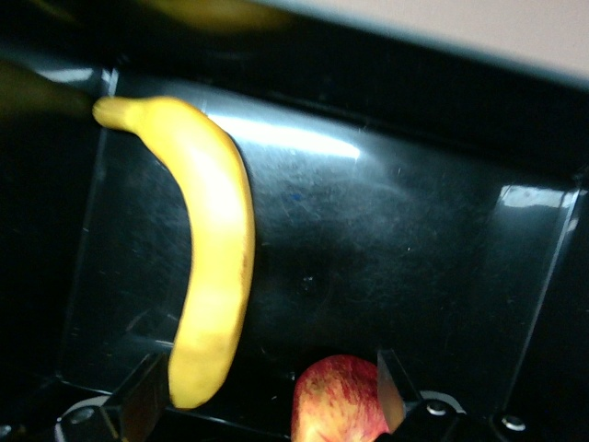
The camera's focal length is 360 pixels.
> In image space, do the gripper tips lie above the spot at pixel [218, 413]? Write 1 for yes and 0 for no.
1.
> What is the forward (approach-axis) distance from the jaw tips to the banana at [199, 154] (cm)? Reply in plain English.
About 4 cm, forward only.
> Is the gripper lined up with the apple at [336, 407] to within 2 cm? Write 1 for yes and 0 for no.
0
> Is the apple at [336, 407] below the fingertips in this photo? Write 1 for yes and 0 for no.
1.
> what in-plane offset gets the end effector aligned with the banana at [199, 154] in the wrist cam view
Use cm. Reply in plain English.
The offset is 4 cm left and 10 cm up.
